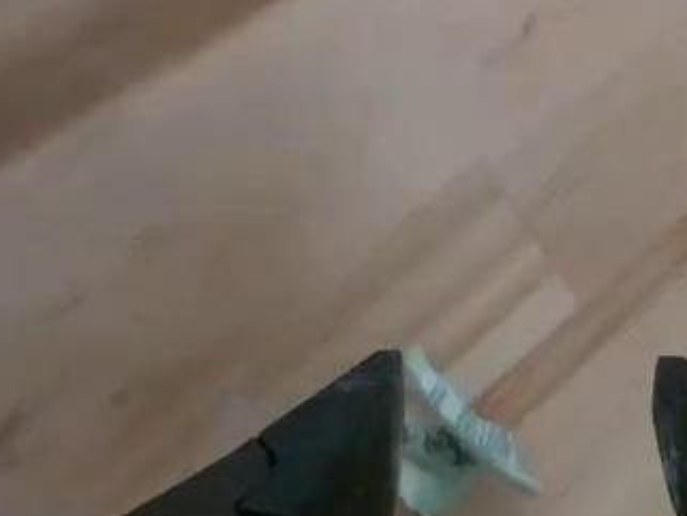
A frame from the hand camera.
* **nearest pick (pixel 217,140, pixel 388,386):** pixel 388,386
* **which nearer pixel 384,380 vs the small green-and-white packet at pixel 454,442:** pixel 384,380
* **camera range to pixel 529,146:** 15.3 centimeters
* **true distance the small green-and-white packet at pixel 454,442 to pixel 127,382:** 6.5 centimeters
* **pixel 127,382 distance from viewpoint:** 13.9 centimeters
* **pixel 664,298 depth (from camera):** 15.8 centimeters
